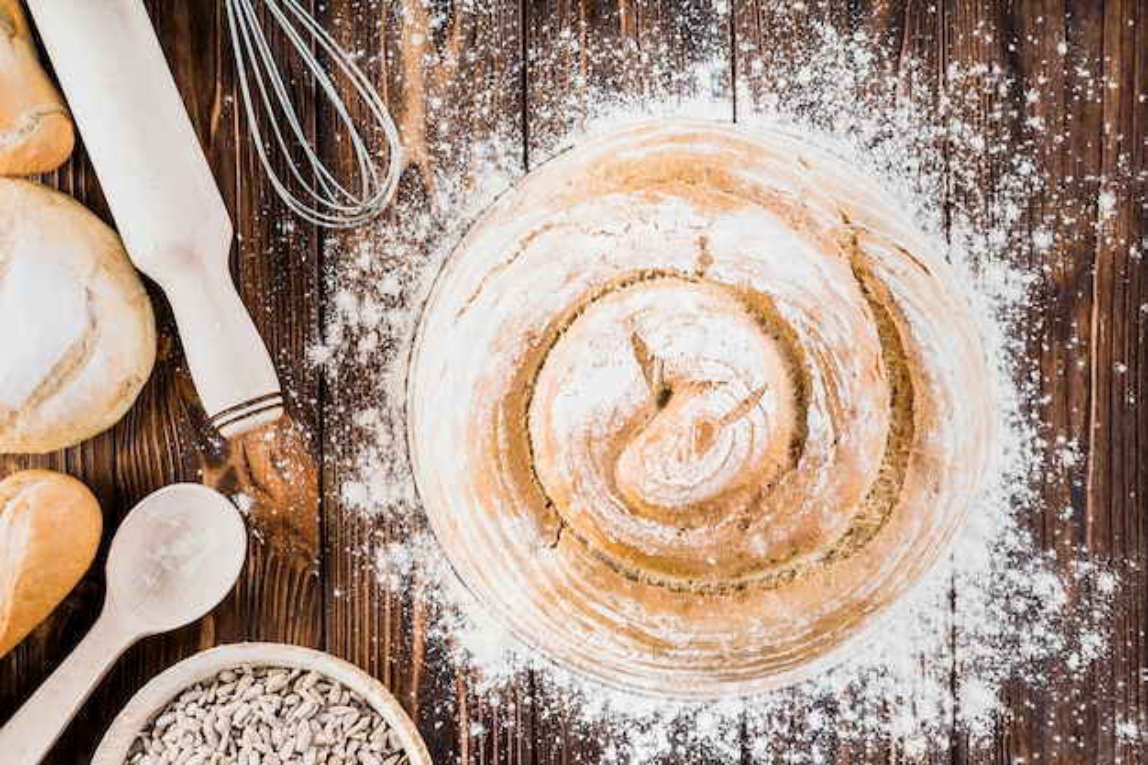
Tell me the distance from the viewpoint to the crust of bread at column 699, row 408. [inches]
It's about 26.6 inches away.
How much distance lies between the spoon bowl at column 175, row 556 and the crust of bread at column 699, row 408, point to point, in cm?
About 28.1 centimeters apart.
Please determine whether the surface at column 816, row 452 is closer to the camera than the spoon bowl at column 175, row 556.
yes
